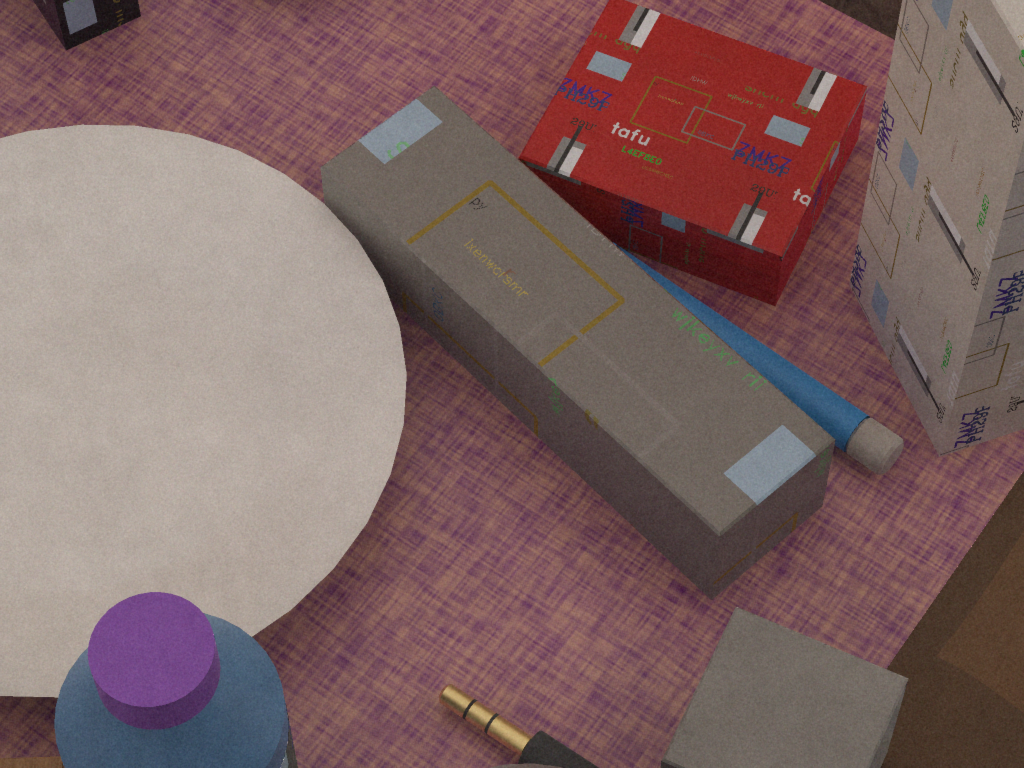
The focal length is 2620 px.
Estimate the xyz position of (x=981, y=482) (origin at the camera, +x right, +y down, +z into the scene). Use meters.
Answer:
(0.139, 0.029, 0.779)

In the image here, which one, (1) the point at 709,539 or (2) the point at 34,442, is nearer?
(1) the point at 709,539

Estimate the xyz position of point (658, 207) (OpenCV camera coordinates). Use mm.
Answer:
(45, -54, 797)

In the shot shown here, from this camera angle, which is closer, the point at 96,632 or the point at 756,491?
the point at 96,632

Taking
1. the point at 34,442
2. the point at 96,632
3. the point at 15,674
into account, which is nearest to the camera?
the point at 96,632

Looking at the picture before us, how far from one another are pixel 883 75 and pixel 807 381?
0.130 meters

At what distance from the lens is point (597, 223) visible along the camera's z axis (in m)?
0.817

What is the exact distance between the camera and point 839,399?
0.780 metres

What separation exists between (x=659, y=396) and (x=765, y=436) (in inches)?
1.28

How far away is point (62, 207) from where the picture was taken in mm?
818

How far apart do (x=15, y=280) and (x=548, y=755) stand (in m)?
0.231

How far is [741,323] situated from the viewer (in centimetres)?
80.9

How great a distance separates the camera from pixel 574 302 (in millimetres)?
765

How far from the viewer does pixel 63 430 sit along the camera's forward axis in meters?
0.786

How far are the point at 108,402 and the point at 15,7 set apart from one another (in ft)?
0.534

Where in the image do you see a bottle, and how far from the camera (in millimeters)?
(172,693), 613 millimeters

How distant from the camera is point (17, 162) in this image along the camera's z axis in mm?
818

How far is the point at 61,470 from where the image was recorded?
2.554 ft
